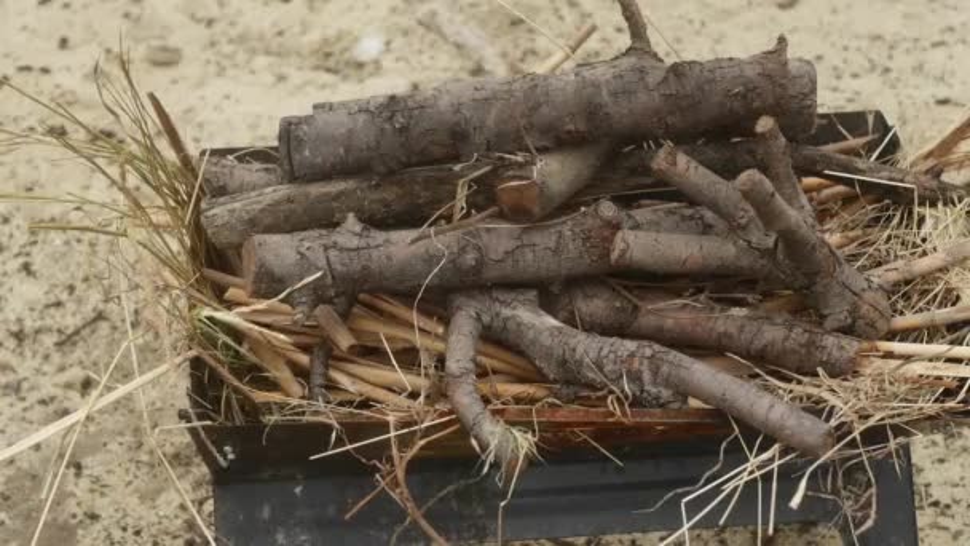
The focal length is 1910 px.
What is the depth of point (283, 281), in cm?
106.8
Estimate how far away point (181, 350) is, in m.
1.11
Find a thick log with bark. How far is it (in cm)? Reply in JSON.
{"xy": [552, 110], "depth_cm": 106.6}
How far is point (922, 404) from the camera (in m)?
1.05
